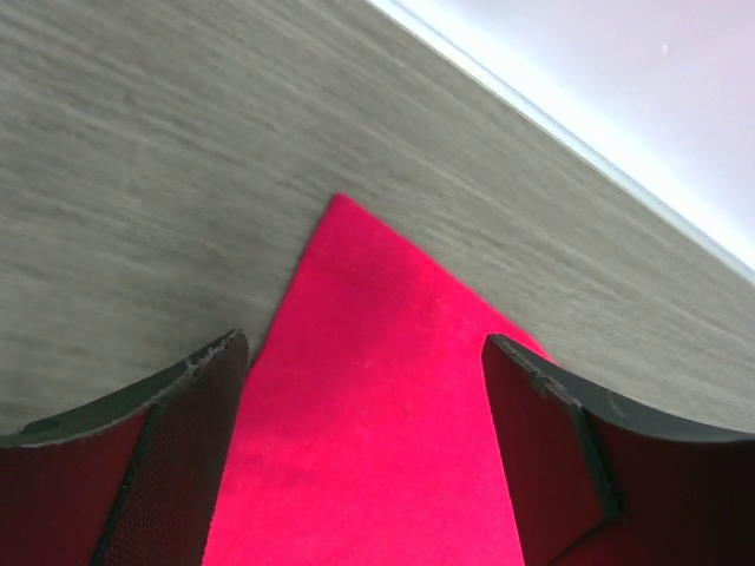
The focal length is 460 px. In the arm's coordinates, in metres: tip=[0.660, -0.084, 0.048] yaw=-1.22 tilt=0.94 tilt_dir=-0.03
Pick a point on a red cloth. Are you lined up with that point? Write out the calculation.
Red cloth: at (366, 460)
Spot straight below the gripper: (341, 334)
Offset right in the image: about 0.012 m
Offset up in the image: about -0.050 m
Image right, in the arm's axes = (cos(yaw), sin(yaw)) = (cos(-1.22), sin(-1.22)) = (0.344, -0.939)
Image up, in the arm's axes = (-sin(yaw), cos(yaw)) = (0.939, 0.344)
Move = offset right * image right + offset up * image up = 0.012 * (0.344, -0.939) + (-0.050) * (0.939, 0.344) = (-0.043, -0.028) m
New position = tip + move = (0.660, -0.084) + (-0.043, -0.028) = (0.617, -0.112) m
Distance to move = sqrt((-0.043)^2 + (-0.028)^2) = 0.051 m
Lined up (within 0.02 m)? 0.051 >= 0.02, so no
